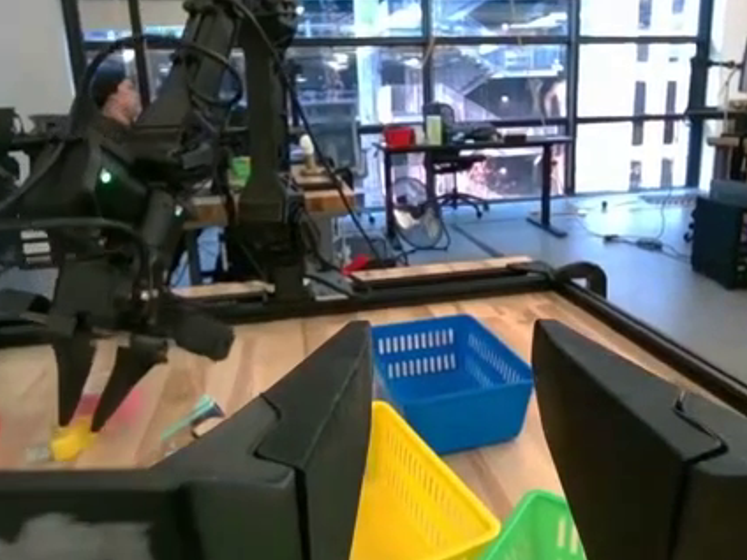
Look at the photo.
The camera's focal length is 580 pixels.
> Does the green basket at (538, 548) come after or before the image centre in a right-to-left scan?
before
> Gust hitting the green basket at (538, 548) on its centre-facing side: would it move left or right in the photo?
right
